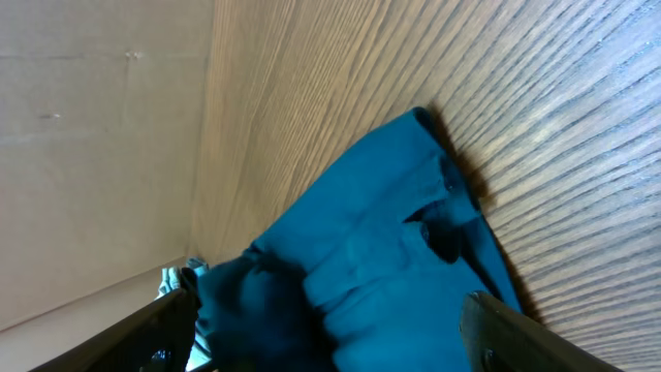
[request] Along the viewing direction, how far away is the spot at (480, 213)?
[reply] Approximately 19.9 cm
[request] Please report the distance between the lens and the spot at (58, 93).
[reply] Approximately 44.5 cm
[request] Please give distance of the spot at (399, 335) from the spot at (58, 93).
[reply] Approximately 51.6 cm
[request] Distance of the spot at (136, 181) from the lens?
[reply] Approximately 67.1 cm
